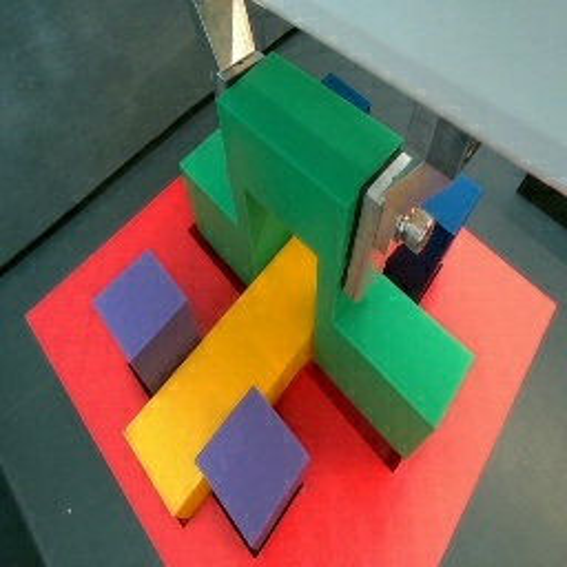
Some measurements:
What's the length of the vector from the spot at (47, 512) to the spot at (191, 512) (m)? Use a full sentence.
The vector from the spot at (47, 512) to the spot at (191, 512) has a length of 0.118 m.

Say how much deeper the spot at (47, 512) sits than the spot at (222, 479). Measure in m. Use a full sentence.
Relative to the camera, the spot at (47, 512) is deeper than the spot at (222, 479) by 0.094 m.

How far back from the lens is the spot at (406, 60) (m)? Use a full sentence.
The camera is separated from the spot at (406, 60) by 0.061 m.

Next: the spot at (297, 78) or the spot at (191, 512), which is closer to the camera? Use a full sentence.
From the camera's viewpoint, the closer of the spot at (297, 78) and the spot at (191, 512) is the spot at (297, 78).

distance from camera to the spot at (260, 424) (m)? Use a full sentence.
Looking through the camera, the spot at (260, 424) is about 0.126 m away.

For this image, determine the depth of the spot at (25, 165). Measure in m. Use a full sentence.
Measured from the camera, the spot at (25, 165) is 0.275 m away.

Please give distance of the spot at (222, 479) from the spot at (25, 165). Measure in m. Use a full sentence.
The estimated distance from the spot at (25, 165) to the spot at (222, 479) is 0.269 m.

What's the distance between the spot at (406, 60) and the spot at (297, 78) (m)? Use a full sentence.
A straight line from the spot at (406, 60) to the spot at (297, 78) would be 0.077 m long.

